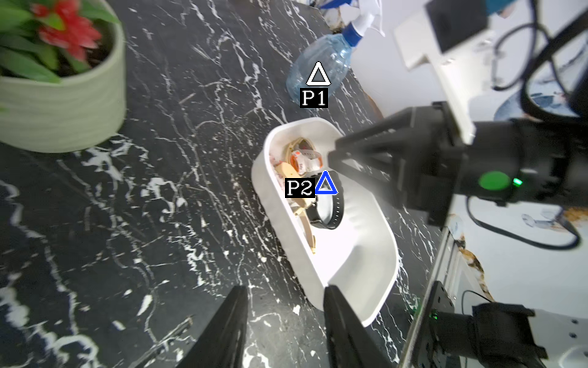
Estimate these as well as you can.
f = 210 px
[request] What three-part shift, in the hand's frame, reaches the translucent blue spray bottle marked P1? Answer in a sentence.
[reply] Relative to the jaws and in their own frame, the translucent blue spray bottle marked P1 is 50 mm to the right, 82 mm up and 315 mm forward.
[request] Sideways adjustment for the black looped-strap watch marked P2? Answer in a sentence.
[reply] To line the gripper up with the black looped-strap watch marked P2, it needs to move 55 mm to the right.
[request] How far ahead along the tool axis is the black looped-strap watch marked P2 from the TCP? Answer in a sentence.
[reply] Only counting the approach direction, the black looped-strap watch marked P2 is forward of the fingertip plane by 206 mm.
